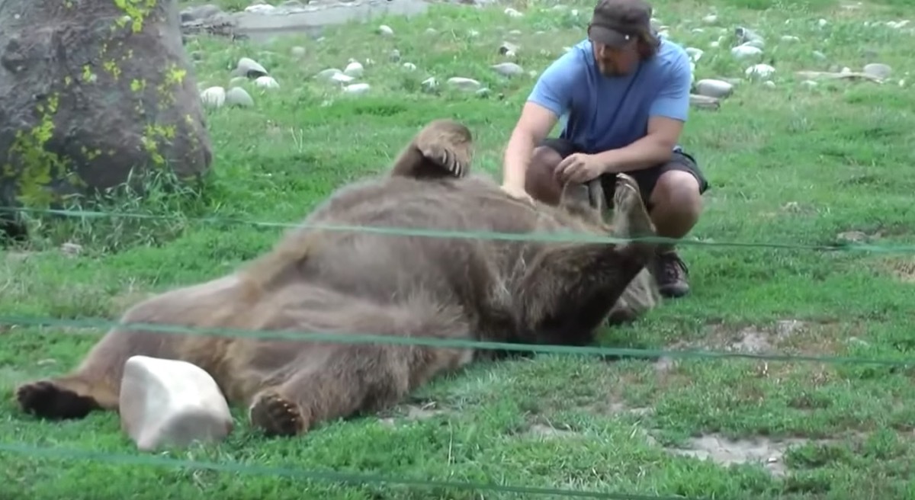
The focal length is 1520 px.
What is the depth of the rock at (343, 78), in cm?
1153.1
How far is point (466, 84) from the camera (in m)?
11.258
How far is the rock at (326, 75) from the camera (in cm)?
1171.9
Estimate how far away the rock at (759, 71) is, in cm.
1196.1
